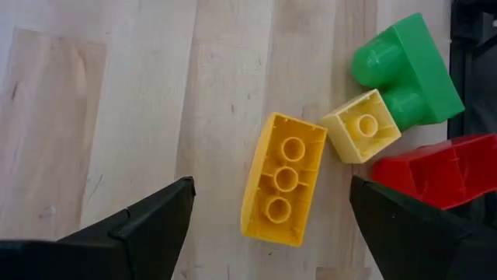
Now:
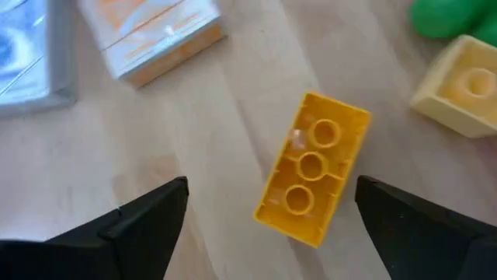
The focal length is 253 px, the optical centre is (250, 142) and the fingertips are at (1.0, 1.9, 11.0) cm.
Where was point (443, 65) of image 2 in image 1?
[353, 103]
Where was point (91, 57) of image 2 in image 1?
out of view
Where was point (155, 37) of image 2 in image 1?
out of view
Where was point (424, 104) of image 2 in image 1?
[330, 124]
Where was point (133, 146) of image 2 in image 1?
[65, 13]
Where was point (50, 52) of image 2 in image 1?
out of view
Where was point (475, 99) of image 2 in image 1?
[361, 136]
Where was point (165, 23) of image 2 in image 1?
out of view
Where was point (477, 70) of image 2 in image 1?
[370, 116]
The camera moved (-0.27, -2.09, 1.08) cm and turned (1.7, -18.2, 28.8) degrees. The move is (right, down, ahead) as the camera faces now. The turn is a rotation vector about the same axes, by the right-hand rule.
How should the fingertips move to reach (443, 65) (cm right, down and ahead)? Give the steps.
Same point in image 1: (353, 103)
Lens distortion: small
With the camera's turn undone = (353, 103) rotated by (-1.7, 18.2, -28.8) degrees = (420, 29)
Parallax in y = 29 - 65 = -36 px
Pixels from centre = 29 - 142 = -113 px
Depth = (focal length * move down - pixels from centre * move ahead) / parallax = (253 * (-2.09) - (-113) * 1.08) / (-36) = (-528.77 - (-122.04)) / (-36) = -406.73 / (-36) = 11.3 cm
Right of the camera ~ 8.8 cm
Down from the camera ~ -3.5 cm
From the fingertips = (right, down, depth) - fingertips = (8.8, -3.5, 11.3) - (1.0, 1.9, 11.0) = (7.8, -5.4, 0.3) cm
Would the fingertips close on that exact spot? no
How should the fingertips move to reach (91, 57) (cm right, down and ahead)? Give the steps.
Same point in image 1: out of view, so can't triangulate
Depth by eye ~ 15.5 cm
Right of the camera ~ -9.9 cm
Down from the camera ~ -5.3 cm
From the fingertips = (right, down, depth) - fingertips = (-9.9, -5.3, 15.5) - (1.0, 1.9, 11.0) = (-10.9, -7.2, 4.5) cm
Would the fingertips close on that exact spot? no
